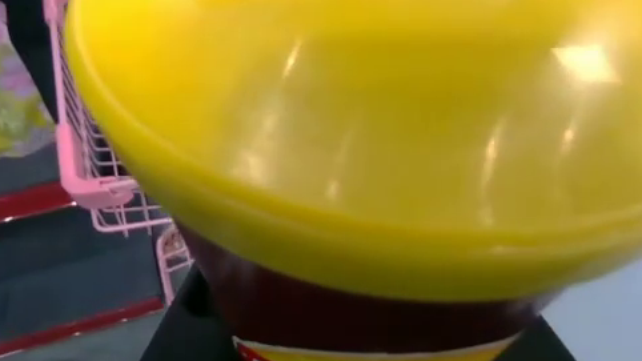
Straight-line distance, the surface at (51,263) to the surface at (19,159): 16.1 inches.
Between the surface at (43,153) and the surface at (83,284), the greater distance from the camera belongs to the surface at (83,284).
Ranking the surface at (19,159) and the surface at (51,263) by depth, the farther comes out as the surface at (51,263).
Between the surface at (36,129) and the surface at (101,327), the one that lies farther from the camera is the surface at (101,327).
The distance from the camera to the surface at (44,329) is 32.9 inches.
